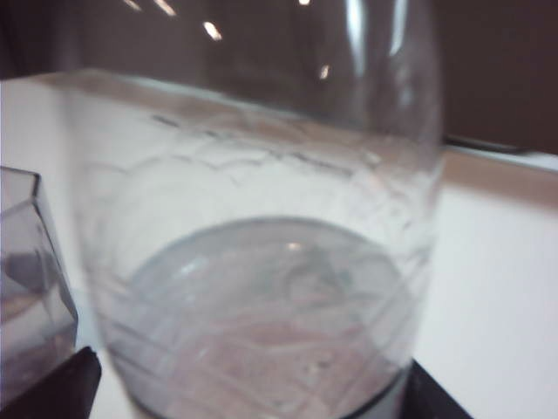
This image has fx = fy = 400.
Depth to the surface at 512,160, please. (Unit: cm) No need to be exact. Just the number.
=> 47
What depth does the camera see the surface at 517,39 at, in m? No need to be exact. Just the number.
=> 0.40
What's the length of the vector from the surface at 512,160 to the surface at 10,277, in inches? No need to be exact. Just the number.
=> 20
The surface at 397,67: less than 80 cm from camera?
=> Yes.
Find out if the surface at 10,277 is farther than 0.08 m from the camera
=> Yes.
